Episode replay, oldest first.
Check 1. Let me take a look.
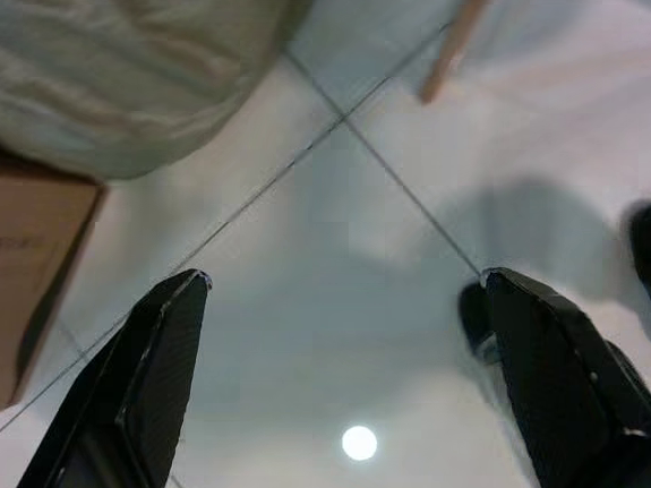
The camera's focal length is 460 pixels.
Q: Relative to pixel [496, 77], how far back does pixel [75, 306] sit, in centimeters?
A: 16.3
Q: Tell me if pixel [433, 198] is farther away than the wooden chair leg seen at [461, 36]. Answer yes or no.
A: Yes
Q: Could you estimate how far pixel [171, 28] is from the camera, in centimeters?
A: 44.0
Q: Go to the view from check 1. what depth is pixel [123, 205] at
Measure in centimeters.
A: 77.3
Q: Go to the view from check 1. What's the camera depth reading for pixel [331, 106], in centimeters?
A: 68.3
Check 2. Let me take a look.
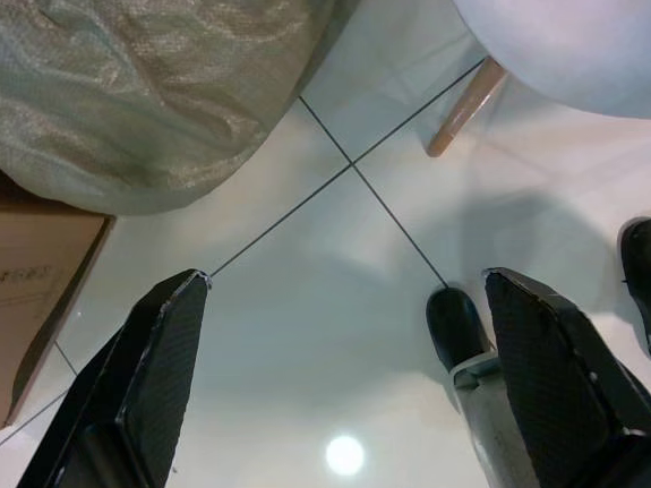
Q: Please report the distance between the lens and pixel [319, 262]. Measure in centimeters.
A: 70.2
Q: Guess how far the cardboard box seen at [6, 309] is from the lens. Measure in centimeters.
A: 64.9
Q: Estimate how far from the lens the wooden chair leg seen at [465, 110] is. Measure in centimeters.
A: 53.8
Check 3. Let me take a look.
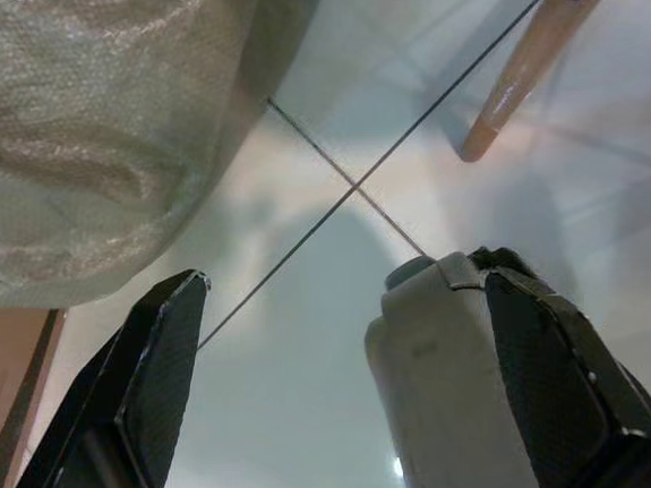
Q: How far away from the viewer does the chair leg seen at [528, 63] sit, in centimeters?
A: 30.3
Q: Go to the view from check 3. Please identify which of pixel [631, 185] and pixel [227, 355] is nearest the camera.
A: pixel [631, 185]
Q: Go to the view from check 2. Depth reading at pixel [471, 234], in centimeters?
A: 65.2
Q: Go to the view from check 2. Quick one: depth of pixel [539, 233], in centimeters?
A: 63.2
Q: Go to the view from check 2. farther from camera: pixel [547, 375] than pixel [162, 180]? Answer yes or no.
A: No
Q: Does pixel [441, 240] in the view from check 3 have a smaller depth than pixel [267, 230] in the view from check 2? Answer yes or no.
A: Yes
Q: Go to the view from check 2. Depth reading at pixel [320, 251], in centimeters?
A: 70.1
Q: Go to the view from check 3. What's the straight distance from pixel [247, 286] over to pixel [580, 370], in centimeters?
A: 47.8
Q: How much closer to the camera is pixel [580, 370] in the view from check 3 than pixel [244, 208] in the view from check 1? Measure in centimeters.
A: 64.4
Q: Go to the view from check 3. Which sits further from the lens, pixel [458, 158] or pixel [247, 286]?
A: pixel [247, 286]
